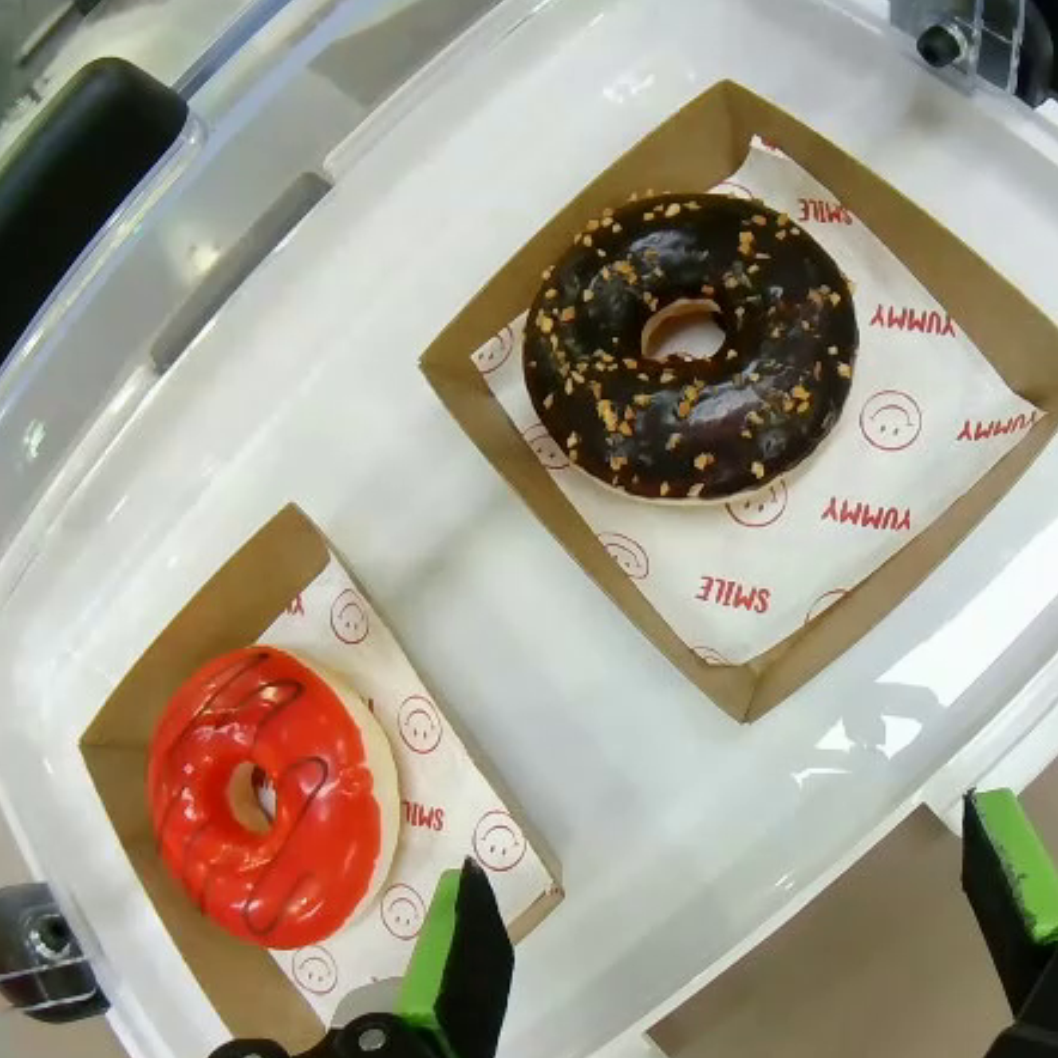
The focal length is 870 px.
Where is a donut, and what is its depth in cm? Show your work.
Pixel: (680, 427)
Edges: (523, 347), (855, 347)
Size in the image = 855 - 523 = 332 px
True size: about 9.1 cm
Distance = focal length * true size / size in the image = 870 * 9.1 / 332 = 23.8 cm
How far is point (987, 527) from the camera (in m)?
0.230
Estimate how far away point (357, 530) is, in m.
0.274
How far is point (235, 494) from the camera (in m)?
0.287
